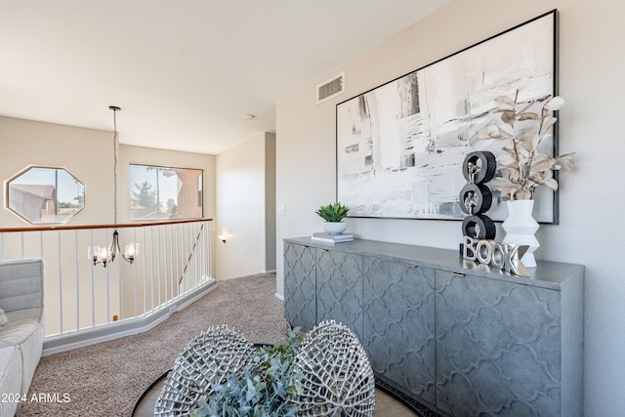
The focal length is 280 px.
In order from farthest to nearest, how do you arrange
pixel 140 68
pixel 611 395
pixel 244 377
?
pixel 140 68 > pixel 611 395 > pixel 244 377

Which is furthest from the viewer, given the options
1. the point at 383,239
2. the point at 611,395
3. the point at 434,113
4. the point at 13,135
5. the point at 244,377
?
the point at 13,135

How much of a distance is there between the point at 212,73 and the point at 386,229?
2.19 m

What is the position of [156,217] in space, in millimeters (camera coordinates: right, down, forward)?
(-3294, 186, 5945)

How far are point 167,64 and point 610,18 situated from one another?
2952mm

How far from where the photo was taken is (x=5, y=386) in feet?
4.06

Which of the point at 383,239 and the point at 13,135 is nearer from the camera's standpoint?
the point at 383,239

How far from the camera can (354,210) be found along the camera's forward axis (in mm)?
2408

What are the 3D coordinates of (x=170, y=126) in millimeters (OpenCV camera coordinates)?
(-2223, -1283, 4398)

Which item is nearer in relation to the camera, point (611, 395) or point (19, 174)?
point (611, 395)

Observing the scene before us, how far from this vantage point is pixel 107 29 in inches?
79.9

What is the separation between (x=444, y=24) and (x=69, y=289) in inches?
225

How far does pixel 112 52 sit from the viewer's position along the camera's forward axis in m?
2.32

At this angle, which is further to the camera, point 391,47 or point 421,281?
point 391,47

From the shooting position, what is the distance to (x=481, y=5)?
5.32 ft

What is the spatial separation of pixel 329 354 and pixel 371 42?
2.27 m

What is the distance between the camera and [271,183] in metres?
4.78

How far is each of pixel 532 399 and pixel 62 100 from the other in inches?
191

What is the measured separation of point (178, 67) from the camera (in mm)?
2592

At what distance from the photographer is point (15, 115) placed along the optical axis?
3.89 m

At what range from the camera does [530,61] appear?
1.41 m

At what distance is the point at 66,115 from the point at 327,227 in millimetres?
4150

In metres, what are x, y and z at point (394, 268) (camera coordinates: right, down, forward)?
(0.45, 0.33, 1.55)
